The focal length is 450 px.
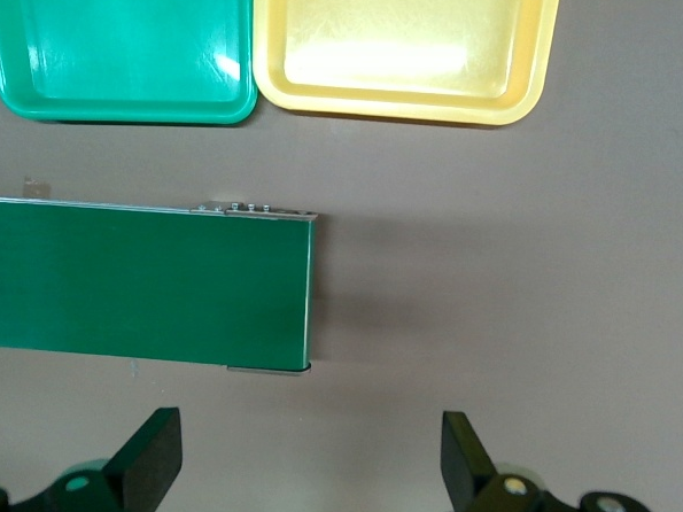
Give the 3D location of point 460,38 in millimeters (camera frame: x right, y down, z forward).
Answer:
(112, -204, 416)

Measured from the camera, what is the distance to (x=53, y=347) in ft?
1.444

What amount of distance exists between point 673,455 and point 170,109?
0.680m

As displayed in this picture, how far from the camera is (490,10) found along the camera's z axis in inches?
16.08

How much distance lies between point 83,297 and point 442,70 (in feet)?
1.341

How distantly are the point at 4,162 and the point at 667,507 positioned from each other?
866mm

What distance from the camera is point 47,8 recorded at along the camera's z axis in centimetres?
43.0

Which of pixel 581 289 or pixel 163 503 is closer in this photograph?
pixel 581 289

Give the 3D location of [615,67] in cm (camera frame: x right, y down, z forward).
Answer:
(25.9, -17.8, 41.5)

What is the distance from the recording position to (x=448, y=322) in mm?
490

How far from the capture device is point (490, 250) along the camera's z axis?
467 mm

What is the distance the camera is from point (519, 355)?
0.495 metres

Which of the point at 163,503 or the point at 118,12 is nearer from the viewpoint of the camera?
the point at 118,12

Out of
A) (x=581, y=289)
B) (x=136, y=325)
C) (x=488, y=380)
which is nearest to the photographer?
(x=136, y=325)

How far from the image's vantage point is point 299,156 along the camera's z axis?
17.85 inches

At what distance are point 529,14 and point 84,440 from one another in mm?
688

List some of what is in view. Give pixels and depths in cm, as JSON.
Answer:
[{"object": "yellow tray", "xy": [398, 107], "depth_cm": 41.4}]

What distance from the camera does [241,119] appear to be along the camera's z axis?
42.8cm
